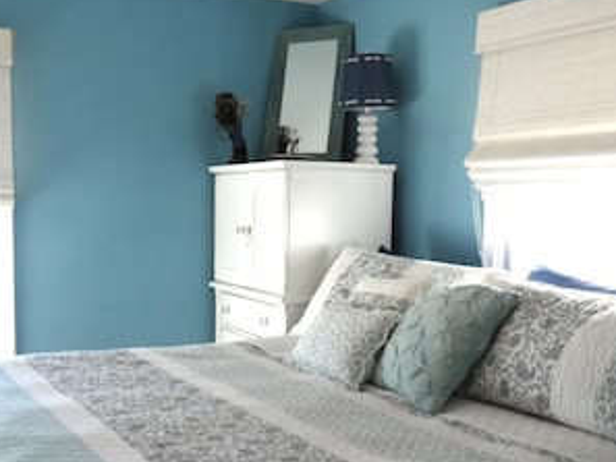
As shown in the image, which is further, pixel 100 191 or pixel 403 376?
pixel 100 191

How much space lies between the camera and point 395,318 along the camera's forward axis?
2.54 m

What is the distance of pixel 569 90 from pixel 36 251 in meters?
2.40

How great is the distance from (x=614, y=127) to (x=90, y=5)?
2.41 meters

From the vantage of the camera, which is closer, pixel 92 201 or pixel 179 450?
pixel 179 450

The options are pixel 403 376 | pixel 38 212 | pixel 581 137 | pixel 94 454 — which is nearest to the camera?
pixel 94 454

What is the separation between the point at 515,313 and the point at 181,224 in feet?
7.04

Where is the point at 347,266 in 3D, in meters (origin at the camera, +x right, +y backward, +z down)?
(0.15, -3.14, 0.14)

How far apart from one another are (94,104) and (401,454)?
2575 mm

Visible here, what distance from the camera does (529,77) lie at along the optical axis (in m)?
2.96

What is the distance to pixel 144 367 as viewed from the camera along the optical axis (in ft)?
8.61

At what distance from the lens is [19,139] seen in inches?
142

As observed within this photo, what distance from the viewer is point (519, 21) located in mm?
2985

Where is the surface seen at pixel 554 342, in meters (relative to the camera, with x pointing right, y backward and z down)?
(0.66, -2.14, 0.30)

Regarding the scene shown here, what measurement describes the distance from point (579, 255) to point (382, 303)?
753 mm

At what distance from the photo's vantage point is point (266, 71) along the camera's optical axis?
13.8 ft

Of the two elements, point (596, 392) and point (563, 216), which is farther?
point (563, 216)

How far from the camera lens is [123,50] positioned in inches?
152

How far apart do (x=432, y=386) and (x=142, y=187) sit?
217 centimetres

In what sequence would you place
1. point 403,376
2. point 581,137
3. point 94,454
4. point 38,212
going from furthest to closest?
point 38,212, point 581,137, point 403,376, point 94,454

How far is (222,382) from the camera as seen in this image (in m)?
2.45

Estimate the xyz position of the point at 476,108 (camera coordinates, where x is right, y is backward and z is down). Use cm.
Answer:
(67, -324, -48)

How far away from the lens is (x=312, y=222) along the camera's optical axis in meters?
3.49
